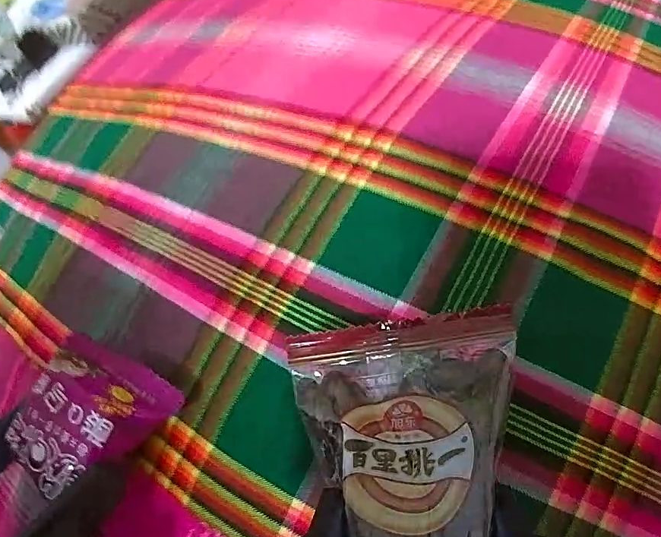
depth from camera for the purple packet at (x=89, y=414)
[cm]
That's 13.8 cm.
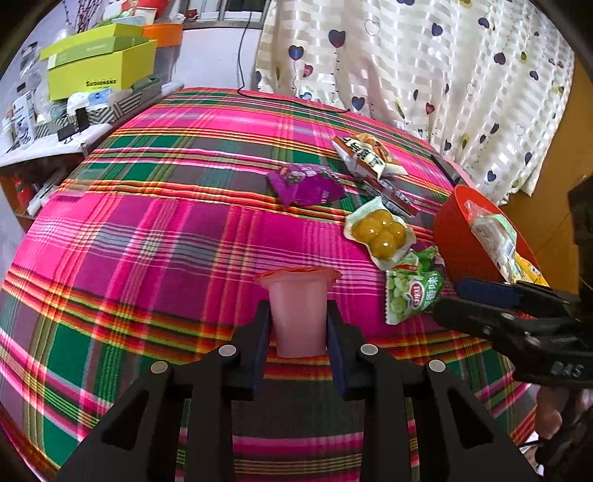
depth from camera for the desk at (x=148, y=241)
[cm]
That's 15.2 cm.
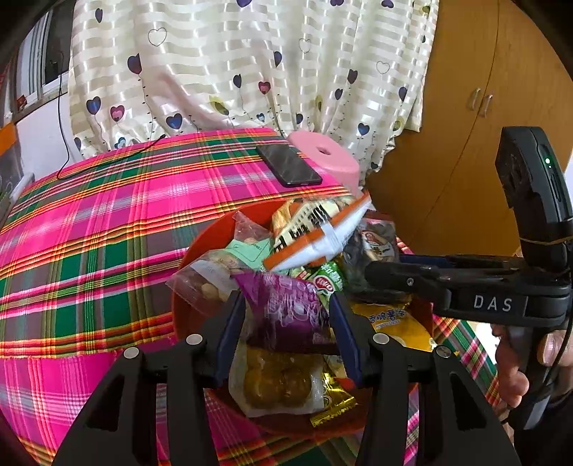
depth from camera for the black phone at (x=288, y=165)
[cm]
That's 39.1 cm.
